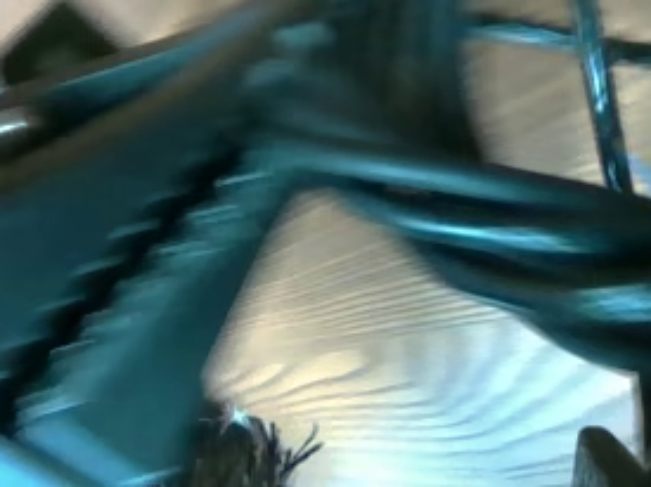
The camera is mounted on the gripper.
What's the z-distance of the spot at (x=491, y=221) from the camera, in cm? Leave out the unit.
9.8

What's the z-distance of the spot at (x=159, y=367) from the camera, in cm? Leave out the unit.
11.2

What's the z-distance of the spot at (x=261, y=469) from the camera, in cm? Leave out the unit.
8.3

What's the z-distance of the spot at (x=112, y=173) from the camera, in cm? Leave out the unit.
10.2

What's the z-distance of the spot at (x=484, y=348) from the camera, in cm? Leave out the unit.
27.4

What's the z-distance of the spot at (x=379, y=242) from the camera, in cm? Leave out the unit.
28.4

From the camera, how far is the spot at (x=503, y=159), in cm? Leave out the unit.
21.1

Give the 3D distance separating the spot at (x=484, y=348) and the spot at (x=261, y=469). (Unit: cm) Leave out the unit.
20.2

